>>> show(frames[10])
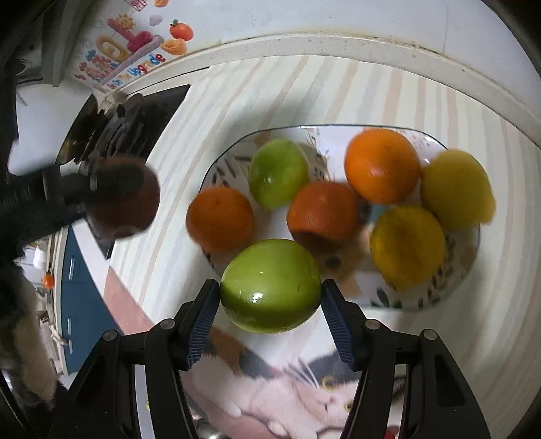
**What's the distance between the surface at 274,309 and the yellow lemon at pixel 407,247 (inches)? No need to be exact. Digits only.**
3

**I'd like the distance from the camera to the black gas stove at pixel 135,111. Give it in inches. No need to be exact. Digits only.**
12

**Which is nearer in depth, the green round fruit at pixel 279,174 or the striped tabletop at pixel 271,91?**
green round fruit

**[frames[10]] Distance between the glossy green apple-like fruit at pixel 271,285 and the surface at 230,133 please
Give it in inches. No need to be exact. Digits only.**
9

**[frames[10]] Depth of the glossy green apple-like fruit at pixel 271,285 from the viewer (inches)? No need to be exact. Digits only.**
4

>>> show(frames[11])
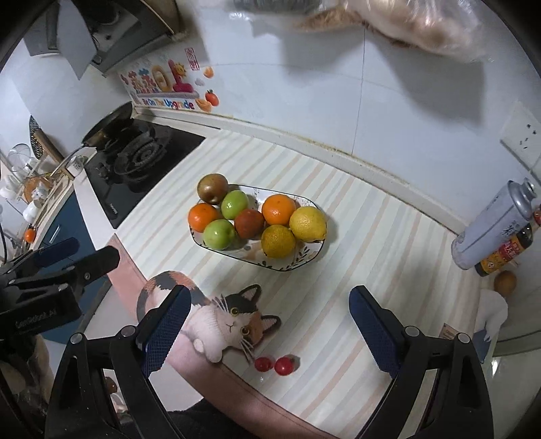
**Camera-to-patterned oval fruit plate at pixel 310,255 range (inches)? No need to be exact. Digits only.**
14

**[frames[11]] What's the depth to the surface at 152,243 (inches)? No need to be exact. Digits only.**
18

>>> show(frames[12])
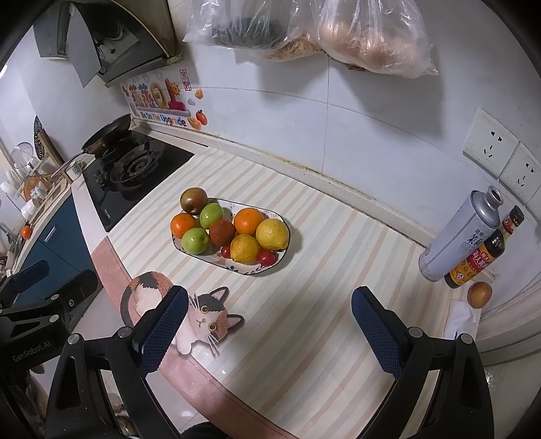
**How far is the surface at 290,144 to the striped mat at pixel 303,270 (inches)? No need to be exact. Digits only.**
12

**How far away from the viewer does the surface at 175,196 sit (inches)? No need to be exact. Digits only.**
22

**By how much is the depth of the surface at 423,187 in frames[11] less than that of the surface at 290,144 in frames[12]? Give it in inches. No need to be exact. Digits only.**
5

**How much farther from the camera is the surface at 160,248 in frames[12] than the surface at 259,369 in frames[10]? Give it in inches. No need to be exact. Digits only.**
11

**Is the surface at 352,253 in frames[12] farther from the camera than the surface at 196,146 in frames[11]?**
no

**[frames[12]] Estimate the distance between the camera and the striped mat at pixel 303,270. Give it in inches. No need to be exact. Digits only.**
16

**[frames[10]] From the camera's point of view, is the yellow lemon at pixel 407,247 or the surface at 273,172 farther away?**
surface at 273,172

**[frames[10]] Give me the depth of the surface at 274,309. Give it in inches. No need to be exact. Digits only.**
4

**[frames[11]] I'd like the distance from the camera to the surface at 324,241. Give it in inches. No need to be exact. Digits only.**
14

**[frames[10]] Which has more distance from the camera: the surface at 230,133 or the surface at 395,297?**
surface at 230,133

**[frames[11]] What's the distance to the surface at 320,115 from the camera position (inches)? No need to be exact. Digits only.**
16

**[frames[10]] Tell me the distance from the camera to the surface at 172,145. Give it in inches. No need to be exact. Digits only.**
12

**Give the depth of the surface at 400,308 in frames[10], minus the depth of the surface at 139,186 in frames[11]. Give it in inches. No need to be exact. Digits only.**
-17

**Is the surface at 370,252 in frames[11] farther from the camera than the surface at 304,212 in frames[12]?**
no

